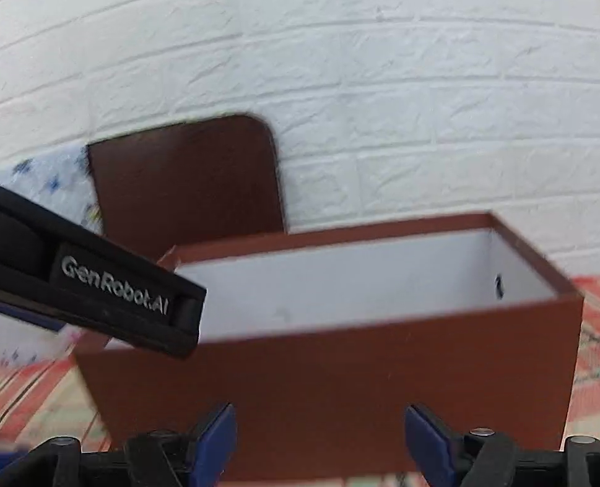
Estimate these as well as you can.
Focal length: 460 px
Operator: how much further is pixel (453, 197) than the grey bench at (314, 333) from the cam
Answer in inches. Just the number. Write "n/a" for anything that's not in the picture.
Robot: n/a
Operator: distance pixel (93, 435) and pixel (8, 349)
Answer in inches. Just the number.
Robot: 12.8
Operator: Guess how far pixel (376, 208) is from the lens. Answer in inches. Just the number.
Robot: 21.5
